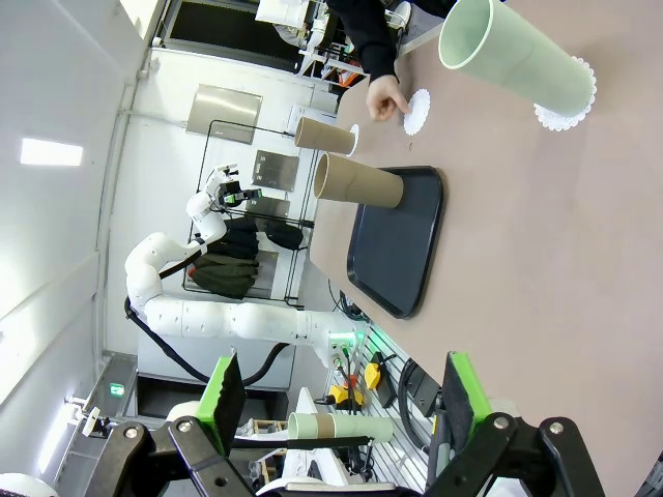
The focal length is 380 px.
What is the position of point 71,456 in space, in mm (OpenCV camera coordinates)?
(-2609, 1948, 2672)

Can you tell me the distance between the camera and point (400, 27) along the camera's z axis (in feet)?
8.988

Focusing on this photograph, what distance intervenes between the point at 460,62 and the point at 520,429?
1.106 ft

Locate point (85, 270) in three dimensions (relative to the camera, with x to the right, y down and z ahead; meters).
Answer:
(-2.656, 0.129, 3.362)

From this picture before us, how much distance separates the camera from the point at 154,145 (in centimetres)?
399.1

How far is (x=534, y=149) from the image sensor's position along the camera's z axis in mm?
396

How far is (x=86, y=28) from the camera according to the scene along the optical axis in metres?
2.054

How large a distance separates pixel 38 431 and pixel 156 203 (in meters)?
2.877

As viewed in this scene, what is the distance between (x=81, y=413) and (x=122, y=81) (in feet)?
11.762

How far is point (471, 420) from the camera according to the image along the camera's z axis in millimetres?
97

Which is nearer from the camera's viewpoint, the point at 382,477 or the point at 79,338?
the point at 382,477

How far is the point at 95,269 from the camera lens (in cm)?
368.8

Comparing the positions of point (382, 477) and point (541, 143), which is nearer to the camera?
point (541, 143)

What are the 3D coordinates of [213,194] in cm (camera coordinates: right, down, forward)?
(-41.6, -21.8, 121.5)

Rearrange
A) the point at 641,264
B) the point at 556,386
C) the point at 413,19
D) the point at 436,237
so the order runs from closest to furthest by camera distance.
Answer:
the point at 641,264, the point at 556,386, the point at 436,237, the point at 413,19

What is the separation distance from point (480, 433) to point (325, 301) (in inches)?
140.94

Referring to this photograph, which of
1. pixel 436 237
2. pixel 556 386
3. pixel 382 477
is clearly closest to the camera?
pixel 556 386

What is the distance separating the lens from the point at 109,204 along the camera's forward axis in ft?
12.513

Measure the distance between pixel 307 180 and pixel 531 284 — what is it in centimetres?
427.0

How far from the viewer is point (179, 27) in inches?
150.72

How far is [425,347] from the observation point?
0.564 meters

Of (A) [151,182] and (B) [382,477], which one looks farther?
(A) [151,182]

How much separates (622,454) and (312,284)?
13.229ft
